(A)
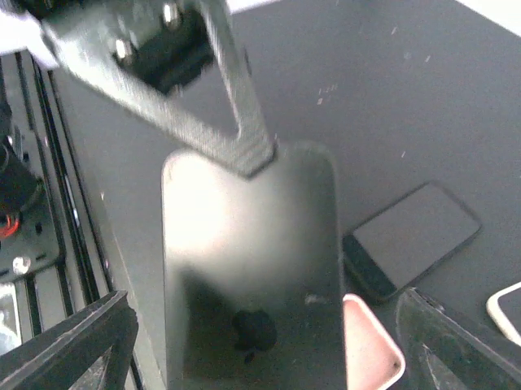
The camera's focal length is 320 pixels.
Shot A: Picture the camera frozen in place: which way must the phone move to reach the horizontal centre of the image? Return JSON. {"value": "left"}
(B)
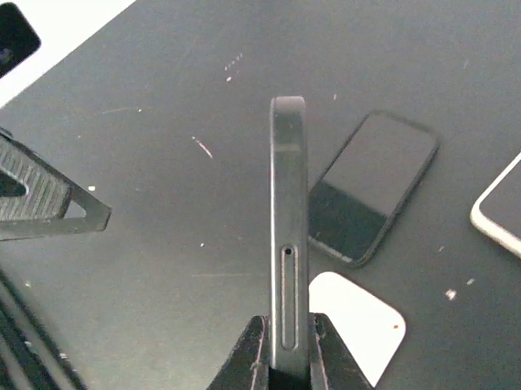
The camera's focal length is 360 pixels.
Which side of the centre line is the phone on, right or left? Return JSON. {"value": "right"}
